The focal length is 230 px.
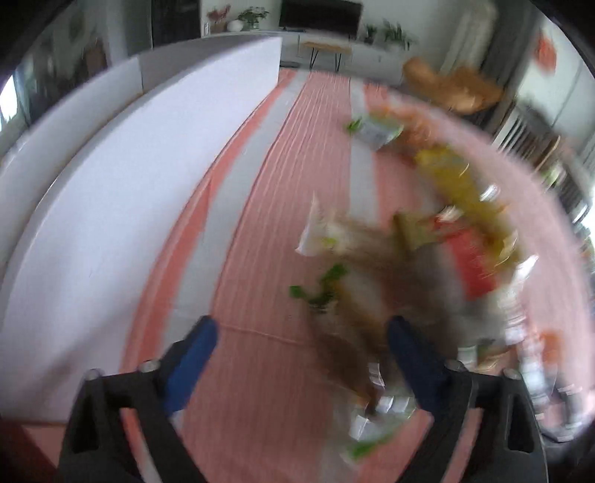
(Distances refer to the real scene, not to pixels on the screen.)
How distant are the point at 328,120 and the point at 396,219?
20.1 cm

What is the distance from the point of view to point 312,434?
0.106 metres

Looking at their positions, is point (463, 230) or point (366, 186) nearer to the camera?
point (463, 230)

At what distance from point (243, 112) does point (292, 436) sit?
29.9 centimetres

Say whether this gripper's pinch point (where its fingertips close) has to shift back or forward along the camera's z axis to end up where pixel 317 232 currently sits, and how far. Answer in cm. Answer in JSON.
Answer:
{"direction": "forward", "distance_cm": 4.3}

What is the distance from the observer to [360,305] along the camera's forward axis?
0.133 m

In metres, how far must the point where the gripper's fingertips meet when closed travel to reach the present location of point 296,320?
0.011

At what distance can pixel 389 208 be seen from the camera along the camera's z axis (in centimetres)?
19.7

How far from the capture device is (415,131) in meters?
0.259

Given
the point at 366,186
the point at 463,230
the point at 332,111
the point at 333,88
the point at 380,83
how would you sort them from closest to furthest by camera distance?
the point at 463,230 → the point at 366,186 → the point at 332,111 → the point at 333,88 → the point at 380,83

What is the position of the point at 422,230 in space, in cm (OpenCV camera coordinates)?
(7.5, -1.6, 12.6)

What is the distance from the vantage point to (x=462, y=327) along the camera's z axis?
0.329ft

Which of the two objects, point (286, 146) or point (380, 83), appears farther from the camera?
point (380, 83)

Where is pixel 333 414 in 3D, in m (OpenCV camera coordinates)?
(0.020, 0.094, 0.114)

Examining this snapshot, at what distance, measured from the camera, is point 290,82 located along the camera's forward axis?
0.331m

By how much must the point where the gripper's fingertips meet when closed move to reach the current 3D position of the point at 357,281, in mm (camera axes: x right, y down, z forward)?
(40, -18, 27)

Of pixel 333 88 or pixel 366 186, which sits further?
pixel 333 88

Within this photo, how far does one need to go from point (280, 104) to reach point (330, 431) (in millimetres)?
369

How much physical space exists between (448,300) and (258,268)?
0.400 ft

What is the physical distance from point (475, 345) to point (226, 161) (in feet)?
0.818

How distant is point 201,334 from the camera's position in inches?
3.63

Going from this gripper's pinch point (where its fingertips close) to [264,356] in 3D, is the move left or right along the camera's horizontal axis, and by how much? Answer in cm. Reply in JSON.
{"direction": "left", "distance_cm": 2.1}

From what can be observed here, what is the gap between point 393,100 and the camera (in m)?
0.348

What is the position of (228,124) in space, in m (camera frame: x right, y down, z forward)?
(-0.071, -0.132, 0.193)

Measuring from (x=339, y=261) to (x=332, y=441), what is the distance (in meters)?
0.123

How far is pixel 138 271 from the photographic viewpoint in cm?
12.0

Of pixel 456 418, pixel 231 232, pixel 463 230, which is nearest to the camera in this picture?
pixel 456 418
